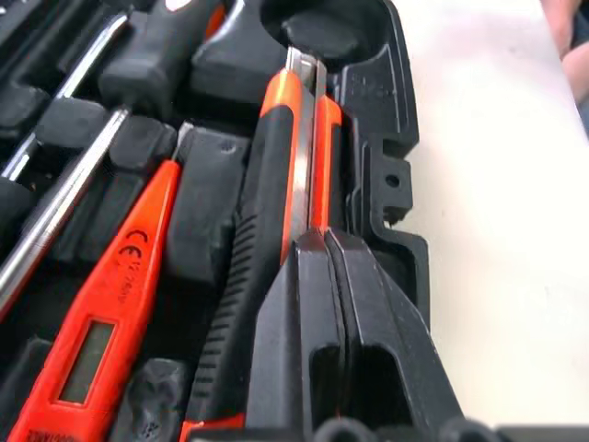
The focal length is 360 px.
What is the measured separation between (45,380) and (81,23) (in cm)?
13.3

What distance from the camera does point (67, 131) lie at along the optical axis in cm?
10.9

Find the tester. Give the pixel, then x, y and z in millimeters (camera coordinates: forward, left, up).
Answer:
(102, 305), at (86, 46, -20)

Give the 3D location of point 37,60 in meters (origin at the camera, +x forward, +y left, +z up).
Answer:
(0.123, 0.089, 0.056)

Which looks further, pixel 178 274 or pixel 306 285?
pixel 178 274

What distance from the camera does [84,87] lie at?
0.126 meters

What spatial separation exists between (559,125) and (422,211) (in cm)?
10.8

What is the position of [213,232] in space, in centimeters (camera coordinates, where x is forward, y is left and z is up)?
(10.0, 2.2, -0.3)

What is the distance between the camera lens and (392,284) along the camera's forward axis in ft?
0.235

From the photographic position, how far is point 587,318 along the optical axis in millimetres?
127

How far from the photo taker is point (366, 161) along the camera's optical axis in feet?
0.389

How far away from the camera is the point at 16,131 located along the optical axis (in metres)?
0.109

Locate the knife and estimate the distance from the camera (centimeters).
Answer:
(293,138), 10.9 centimeters

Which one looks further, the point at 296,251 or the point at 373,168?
the point at 373,168

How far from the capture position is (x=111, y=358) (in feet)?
0.268

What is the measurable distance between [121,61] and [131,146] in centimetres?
3.4

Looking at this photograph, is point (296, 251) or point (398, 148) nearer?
point (296, 251)

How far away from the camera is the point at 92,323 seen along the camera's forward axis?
0.276ft

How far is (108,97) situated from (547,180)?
0.181 m
